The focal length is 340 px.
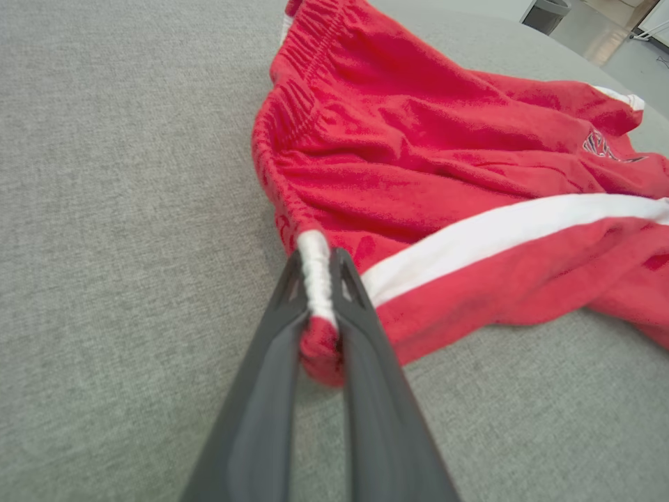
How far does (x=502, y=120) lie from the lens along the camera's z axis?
182mm

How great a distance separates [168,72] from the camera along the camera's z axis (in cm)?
16.5

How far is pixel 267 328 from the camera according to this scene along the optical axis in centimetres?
7.3

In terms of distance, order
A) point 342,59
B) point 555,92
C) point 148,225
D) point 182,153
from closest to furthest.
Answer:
point 148,225 → point 182,153 → point 342,59 → point 555,92

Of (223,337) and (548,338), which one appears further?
(548,338)

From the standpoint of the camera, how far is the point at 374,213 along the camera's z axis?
0.455ft

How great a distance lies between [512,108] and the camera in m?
0.193

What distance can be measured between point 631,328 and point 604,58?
9.161 ft

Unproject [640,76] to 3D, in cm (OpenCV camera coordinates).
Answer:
(193.0, -110.2, 214.9)

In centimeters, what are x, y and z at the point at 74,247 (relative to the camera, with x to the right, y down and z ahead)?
(-8.5, -0.1, 10.4)

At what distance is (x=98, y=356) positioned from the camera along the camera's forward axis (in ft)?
0.301

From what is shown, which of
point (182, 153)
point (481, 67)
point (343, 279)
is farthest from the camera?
point (481, 67)

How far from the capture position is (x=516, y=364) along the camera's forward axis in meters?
0.141

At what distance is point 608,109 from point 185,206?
12.67 inches

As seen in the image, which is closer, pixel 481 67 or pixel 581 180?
pixel 581 180

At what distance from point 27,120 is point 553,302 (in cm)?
23.6

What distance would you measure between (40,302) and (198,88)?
123mm

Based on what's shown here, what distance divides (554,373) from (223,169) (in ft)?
0.531

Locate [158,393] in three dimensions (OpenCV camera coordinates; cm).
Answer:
(-5.0, 4.0, 9.3)

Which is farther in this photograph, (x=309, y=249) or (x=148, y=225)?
(x=148, y=225)

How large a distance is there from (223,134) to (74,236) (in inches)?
2.99

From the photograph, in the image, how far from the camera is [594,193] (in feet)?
0.569

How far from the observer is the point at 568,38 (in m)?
2.155
